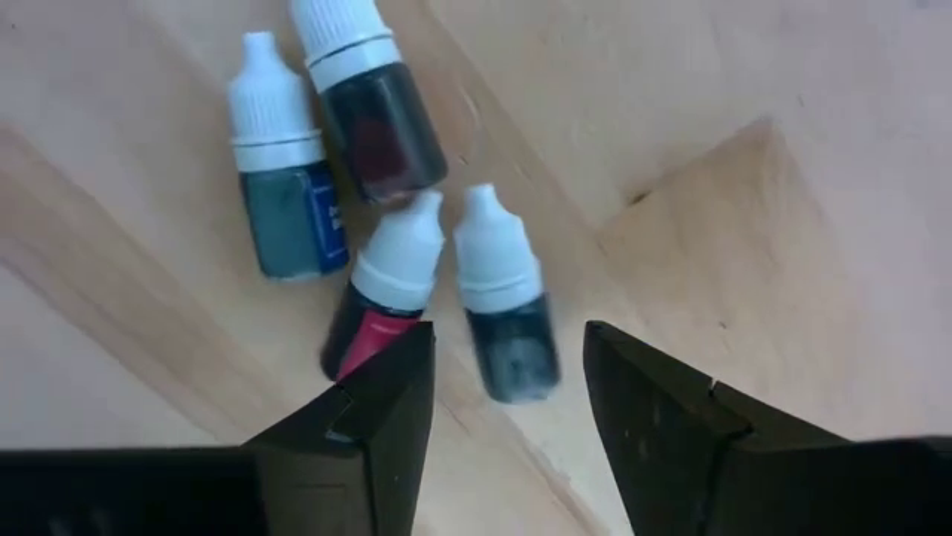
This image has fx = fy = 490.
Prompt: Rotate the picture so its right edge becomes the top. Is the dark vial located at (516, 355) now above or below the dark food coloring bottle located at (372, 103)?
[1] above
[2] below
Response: 1

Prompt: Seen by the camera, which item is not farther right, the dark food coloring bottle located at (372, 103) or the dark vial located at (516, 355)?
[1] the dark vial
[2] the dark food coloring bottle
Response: 2

